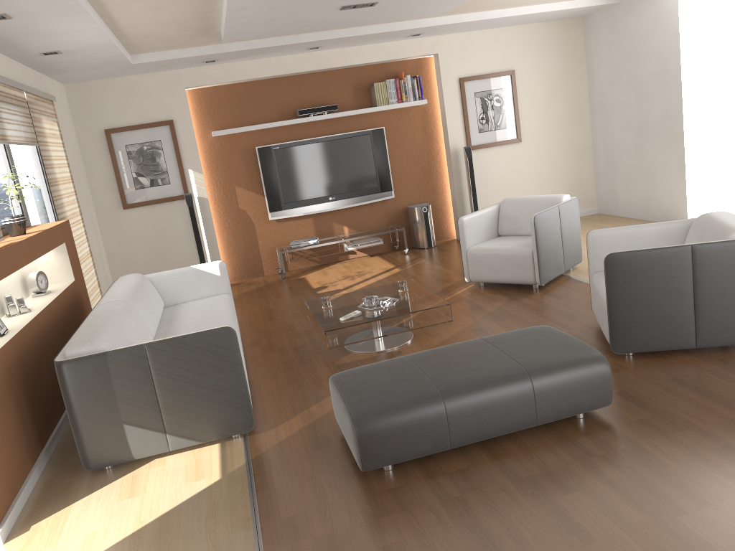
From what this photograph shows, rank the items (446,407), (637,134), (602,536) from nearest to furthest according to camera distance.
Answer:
1. (602,536)
2. (446,407)
3. (637,134)

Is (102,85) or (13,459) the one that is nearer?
(13,459)

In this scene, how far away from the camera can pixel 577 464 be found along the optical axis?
2758mm

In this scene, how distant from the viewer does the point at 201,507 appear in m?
2.89

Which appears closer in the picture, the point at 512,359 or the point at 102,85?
the point at 512,359

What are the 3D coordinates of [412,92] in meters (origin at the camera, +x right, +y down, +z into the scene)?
(0.55, -2.24, 7.77)

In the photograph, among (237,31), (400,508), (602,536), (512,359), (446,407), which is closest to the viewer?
(602,536)

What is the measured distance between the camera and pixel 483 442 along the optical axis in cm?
307

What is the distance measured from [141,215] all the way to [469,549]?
19.5 feet

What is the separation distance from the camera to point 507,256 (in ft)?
17.9

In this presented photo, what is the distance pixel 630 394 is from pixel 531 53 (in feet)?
19.0

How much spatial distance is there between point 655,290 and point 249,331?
334cm

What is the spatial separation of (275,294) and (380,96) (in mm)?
2756

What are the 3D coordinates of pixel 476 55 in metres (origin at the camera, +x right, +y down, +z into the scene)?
(1.33, -2.69, 7.79)

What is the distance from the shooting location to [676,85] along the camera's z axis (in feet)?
22.0

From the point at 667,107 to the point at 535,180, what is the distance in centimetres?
184

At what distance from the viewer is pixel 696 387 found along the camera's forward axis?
328 cm

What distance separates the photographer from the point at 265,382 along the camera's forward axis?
14.1 feet

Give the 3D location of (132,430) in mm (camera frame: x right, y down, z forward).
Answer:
(-1222, 808, 3309)

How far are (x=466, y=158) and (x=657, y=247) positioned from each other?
4427mm

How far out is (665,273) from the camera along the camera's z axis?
11.7 feet

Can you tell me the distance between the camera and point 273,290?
23.1 feet
